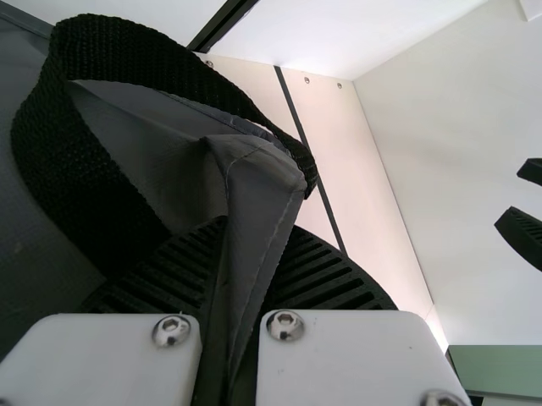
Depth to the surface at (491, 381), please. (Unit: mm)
~1745 millimetres
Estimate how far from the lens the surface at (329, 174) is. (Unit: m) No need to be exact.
~0.64 metres
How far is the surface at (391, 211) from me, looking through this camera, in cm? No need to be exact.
~80 centimetres
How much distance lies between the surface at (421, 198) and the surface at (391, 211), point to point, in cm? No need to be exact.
~8 centimetres
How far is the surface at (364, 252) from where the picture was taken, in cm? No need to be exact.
~66 centimetres
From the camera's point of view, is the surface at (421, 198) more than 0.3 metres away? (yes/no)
yes
